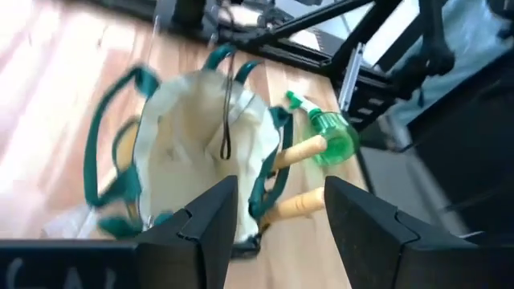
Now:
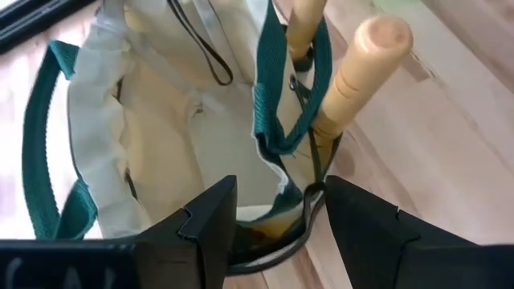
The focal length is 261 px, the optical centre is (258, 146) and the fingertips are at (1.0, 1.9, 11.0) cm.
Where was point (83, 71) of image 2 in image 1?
[157, 99]
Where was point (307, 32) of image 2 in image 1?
[284, 167]
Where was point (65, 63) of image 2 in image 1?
[148, 87]
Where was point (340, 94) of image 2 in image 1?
[296, 207]
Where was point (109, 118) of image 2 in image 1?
[153, 133]
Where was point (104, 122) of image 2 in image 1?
[151, 134]
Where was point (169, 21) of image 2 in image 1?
[214, 103]
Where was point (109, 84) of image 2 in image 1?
[162, 115]
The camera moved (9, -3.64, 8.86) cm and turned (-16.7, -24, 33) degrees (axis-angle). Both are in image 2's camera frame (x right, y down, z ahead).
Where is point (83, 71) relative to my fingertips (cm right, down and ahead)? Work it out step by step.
Same point in image 1: (157, 99)
Lens distortion: small
With the camera's turn undone = (157, 99) rotated by (16.7, 24, -33) degrees = (233, 59)
Shift in x = 233 - 83 = 150 px
Pixels from centre = 233 - 258 = -25 px
Depth = (focal length * move right - pixels from centre * move ahead) / shift = (261 * 9 - (-25) * 8.86) / 150 = (2349 - (-221.5)) / 150 = 2570.5 / 150 = 17.1 cm
Right of the camera: about -11.6 cm
Down from the camera: about -5.0 cm
Offset = (right, down, depth) - fingertips = (-11.6, -5.0, 17.1) - (1.0, 1.9, 11.0) = (-12.6, -6.9, 6.1) cm
Between the fingers? no
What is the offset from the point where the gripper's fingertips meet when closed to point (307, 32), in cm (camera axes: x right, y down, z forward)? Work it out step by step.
Same point in image 1: (284, 167)
Lens distortion: small
With the camera's turn undone = (284, 167) rotated by (16.7, 24, -33) degrees = (388, 34)
Shift in x = 388 - 307 = 81 px
Pixels from centre = 388 - 258 = 130 px
Depth = (focal length * move right - pixels from centre * move ahead) / shift = (261 * 9 - 130 * 8.86) / 81 = (2349 - 1151.8) / 81 = 1197.2 / 81 = 14.8 cm
Right of the camera = (x - centre x) * depth / focal length = (307 - 258) * 14.8 / 261 = 2.8 cm
Down from the camera = (y - centre y) * depth / focal length = (32 - 146) * 14.8 / 261 = -6.5 cm
Offset = (right, down, depth) - fingertips = (2.8, -6.5, 14.8) - (1.0, 1.9, 11.0) = (1.8, -8.4, 3.8) cm
Between the fingers? no
